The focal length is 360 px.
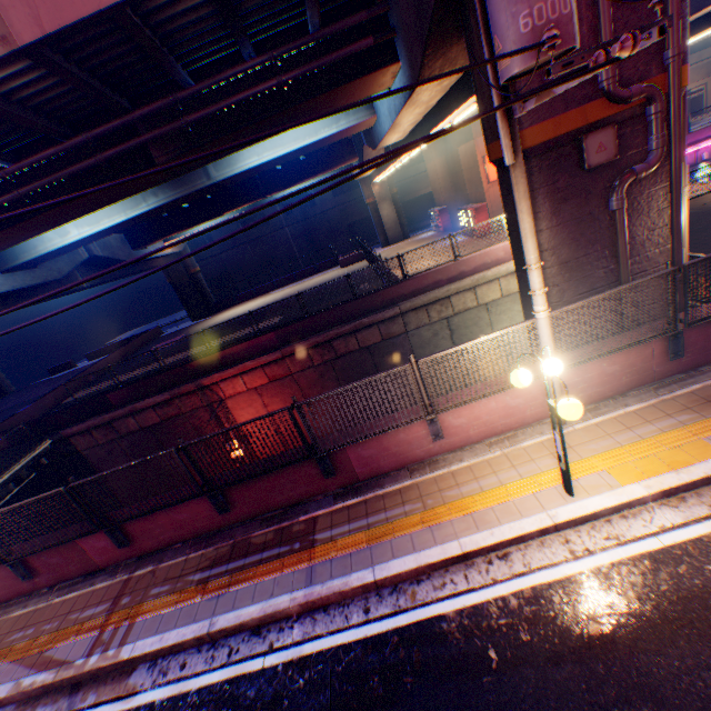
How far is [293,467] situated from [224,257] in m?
45.3

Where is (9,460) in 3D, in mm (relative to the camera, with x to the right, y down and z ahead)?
(-16427, 4983, 16875)

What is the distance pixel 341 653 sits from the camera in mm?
4793

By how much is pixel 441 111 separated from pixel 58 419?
72.7 feet

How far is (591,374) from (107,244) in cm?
2783

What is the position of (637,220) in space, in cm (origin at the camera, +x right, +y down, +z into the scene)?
(570, -273, 719)

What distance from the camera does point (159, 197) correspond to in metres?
15.0

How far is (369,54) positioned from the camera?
9297 mm

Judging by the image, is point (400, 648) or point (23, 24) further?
point (23, 24)

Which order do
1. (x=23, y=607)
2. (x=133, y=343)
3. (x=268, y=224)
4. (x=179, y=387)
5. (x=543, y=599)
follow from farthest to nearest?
(x=268, y=224)
(x=133, y=343)
(x=179, y=387)
(x=23, y=607)
(x=543, y=599)

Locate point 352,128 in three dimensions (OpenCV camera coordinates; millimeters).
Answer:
(-116, -9511, 14883)

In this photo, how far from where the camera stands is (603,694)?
142 inches

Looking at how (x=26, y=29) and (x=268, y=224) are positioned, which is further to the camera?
(x=268, y=224)

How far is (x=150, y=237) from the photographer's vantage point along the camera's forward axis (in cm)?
2586

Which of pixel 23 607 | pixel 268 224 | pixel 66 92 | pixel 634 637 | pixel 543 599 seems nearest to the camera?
pixel 634 637

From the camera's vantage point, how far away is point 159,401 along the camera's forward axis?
17703 mm

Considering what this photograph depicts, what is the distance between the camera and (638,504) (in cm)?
510

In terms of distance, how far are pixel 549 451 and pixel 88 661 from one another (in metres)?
8.50

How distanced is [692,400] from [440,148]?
27151 mm

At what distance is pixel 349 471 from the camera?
718 cm

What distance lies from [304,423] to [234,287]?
1984 inches

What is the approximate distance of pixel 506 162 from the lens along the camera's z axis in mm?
4953
